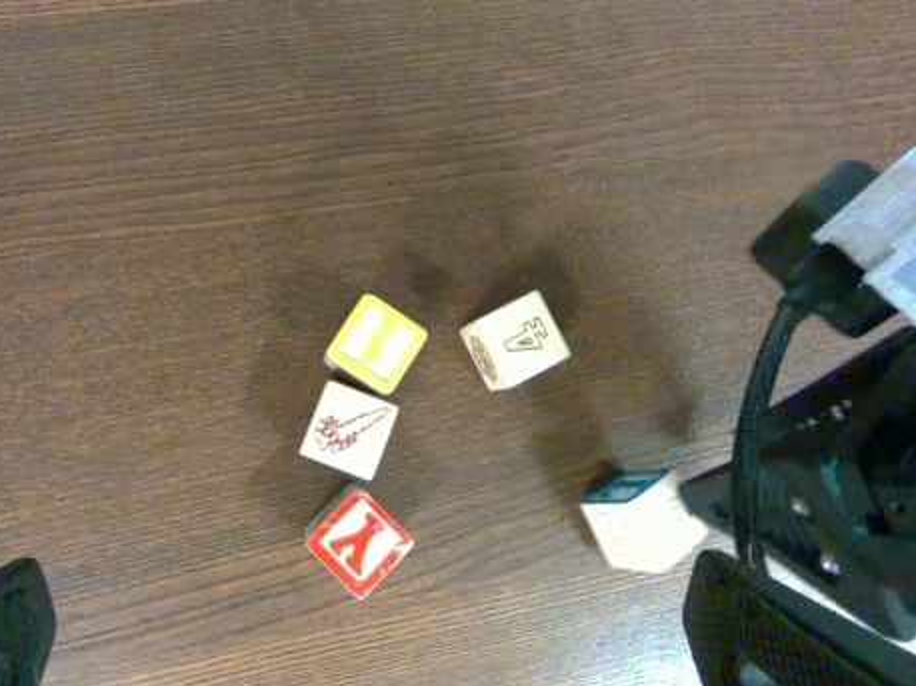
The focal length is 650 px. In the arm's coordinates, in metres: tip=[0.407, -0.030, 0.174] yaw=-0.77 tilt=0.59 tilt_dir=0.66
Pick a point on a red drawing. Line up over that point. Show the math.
Red drawing: at (349, 429)
Where the gripper would land: (334, 498)
Error right in the image ≈ 0.005 m
Error up in the image ≈ 0.027 m
Image right, in the arm's axes = (cos(yaw), sin(yaw)) = (cos(-0.77), sin(-0.77)) = (0.718, -0.696)
Image up, in the arm's axes = (-sin(yaw), cos(yaw)) = (0.696, 0.718)
Move = error right * image right + error up * image up = 0.005 * (0.718, -0.696) + 0.027 * (0.696, 0.718) = (0.022, 0.016) m
Target = tip + move = (0.407, -0.030) + (0.022, 0.016) = (0.429, -0.014) m
Distance to move = sqrt(0.022^2 + 0.016^2) = 0.027 m
Lined up before the move (within 0.02 m)? 0.027 >= 0.02, so no
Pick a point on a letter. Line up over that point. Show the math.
Letter: at (513, 341)
Where the gripper would land: (334, 498)
Error right in the image ≈ 0.070 m
Error up in the image ≈ 0.063 m
Image right, in the arm's axes = (cos(yaw), sin(yaw)) = (cos(-0.77), sin(-0.77)) = (0.718, -0.696)
Image up, in the arm's axes = (-sin(yaw), cos(yaw)) = (0.696, 0.718)
Move = error right * image right + error up * image up = 0.070 * (0.718, -0.696) + 0.063 * (0.696, 0.718) = (0.094, -0.003) m
Target = tip + move = (0.407, -0.030) + (0.094, -0.003) = (0.501, -0.033) m
Distance to move = sqrt(0.094^2 + (-0.003)^2) = 0.094 m
Lined up before the move (within 0.02 m)? 0.094 >= 0.02, so no
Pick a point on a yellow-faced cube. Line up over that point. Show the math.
Yellow-faced cube: at (377, 341)
Where the gripper would land: (334, 498)
Error right in the image ≈ 0.015 m
Error up in the image ≈ 0.061 m
Image right, in the arm's axes = (cos(yaw), sin(yaw)) = (cos(-0.77), sin(-0.77)) = (0.718, -0.696)
Image up, in the arm's axes = (-sin(yaw), cos(yaw)) = (0.696, 0.718)
Move = error right * image right + error up * image up = 0.015 * (0.718, -0.696) + 0.061 * (0.696, 0.718) = (0.053, 0.033) m
Target = tip + move = (0.407, -0.030) + (0.053, 0.033) = (0.460, 0.003) m
Distance to move = sqrt(0.053^2 + 0.033^2) = 0.062 m
Lined up before the move (within 0.02 m)? 0.062 >= 0.02, so no
